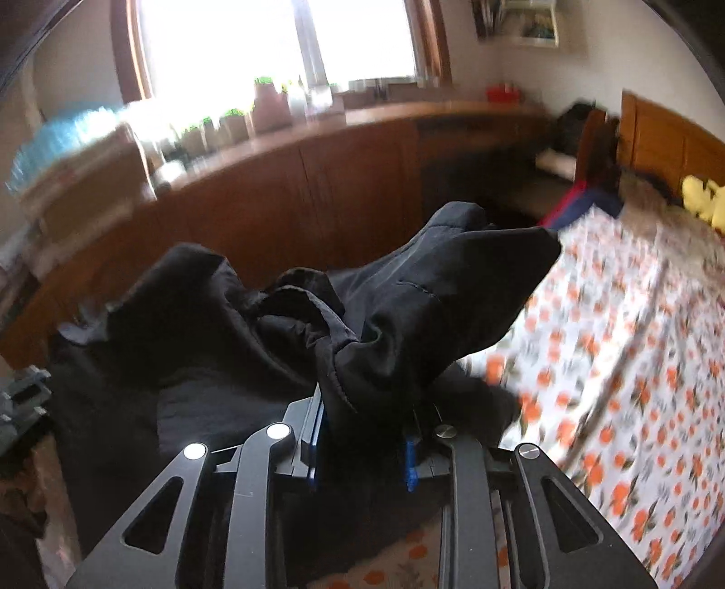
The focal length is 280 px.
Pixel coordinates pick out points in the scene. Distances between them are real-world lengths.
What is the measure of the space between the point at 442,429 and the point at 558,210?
89.7 cm

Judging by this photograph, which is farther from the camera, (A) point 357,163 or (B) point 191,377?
(A) point 357,163

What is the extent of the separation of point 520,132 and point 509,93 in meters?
0.42

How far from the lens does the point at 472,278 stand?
88 mm

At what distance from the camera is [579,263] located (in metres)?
0.47

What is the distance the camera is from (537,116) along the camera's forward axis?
3.390 ft

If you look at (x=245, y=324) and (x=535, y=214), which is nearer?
(x=245, y=324)

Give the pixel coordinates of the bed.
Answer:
(635, 362)

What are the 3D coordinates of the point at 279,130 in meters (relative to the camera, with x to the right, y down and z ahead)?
(-0.296, -0.634, 0.813)

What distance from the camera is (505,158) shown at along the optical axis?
41.52 inches

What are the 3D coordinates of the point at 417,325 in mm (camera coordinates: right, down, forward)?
(16, 5, 81)

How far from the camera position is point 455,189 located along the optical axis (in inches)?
39.75

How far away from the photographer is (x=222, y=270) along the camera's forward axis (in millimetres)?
175

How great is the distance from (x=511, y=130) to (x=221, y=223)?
1.31 meters

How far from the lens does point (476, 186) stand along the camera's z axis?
100.5cm

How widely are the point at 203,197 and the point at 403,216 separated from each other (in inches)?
25.98

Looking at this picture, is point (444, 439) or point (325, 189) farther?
point (325, 189)

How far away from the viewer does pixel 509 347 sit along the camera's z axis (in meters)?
0.36
